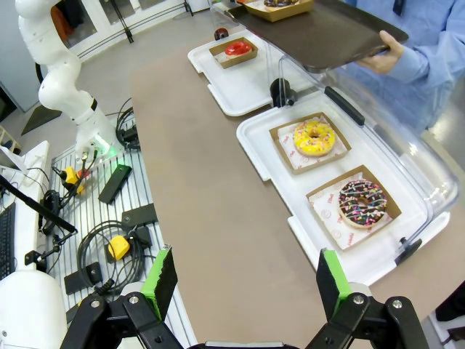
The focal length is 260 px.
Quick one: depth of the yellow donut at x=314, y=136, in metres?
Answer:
0.557m.
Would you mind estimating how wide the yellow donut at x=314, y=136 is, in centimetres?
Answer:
9.2cm.
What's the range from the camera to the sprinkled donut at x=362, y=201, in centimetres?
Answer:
43.4cm.
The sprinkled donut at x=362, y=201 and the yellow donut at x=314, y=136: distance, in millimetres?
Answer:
191mm.
